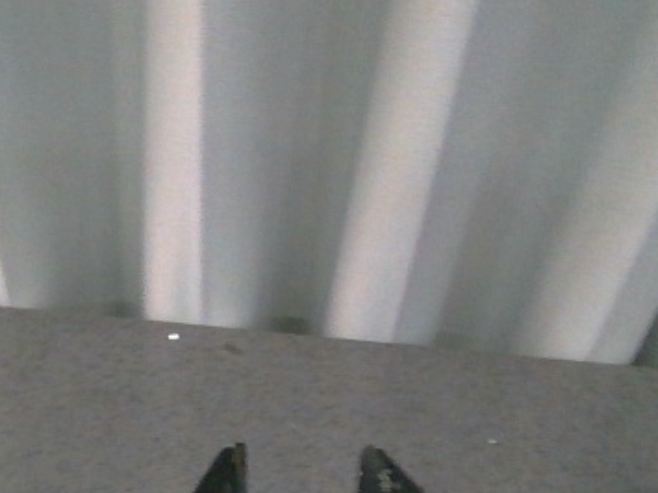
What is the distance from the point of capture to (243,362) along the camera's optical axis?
0.545 m

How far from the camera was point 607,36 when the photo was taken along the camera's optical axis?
509 millimetres

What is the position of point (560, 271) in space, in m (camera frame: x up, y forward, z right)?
(-0.020, 0.588, 0.173)

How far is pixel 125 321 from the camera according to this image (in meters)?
0.572

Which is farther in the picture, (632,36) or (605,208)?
(605,208)

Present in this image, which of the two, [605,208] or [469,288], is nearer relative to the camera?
[605,208]

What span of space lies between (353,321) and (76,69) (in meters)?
0.275

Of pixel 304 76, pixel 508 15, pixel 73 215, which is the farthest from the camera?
pixel 73 215

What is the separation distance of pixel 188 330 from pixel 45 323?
112mm

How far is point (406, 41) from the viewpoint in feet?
1.550

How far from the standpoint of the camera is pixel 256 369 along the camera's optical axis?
1.771 ft

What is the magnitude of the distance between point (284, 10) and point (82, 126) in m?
0.166

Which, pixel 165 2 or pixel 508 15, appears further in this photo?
pixel 508 15

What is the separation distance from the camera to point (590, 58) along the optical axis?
0.519 meters

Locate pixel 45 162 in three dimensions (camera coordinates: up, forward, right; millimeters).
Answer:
(62, 525, -206)

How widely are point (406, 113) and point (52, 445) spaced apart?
1.007ft

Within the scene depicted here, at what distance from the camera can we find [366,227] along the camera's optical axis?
0.540 meters

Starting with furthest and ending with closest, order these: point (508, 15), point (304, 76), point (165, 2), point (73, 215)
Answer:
point (73, 215) > point (304, 76) > point (508, 15) > point (165, 2)

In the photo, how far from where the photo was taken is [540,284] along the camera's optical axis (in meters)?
0.606

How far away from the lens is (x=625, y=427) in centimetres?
53.8

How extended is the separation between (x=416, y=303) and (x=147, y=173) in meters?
0.221

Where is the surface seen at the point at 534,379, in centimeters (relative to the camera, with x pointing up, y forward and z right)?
(-10.1, 57.6, 15.4)

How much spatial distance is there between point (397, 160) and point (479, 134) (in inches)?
2.23
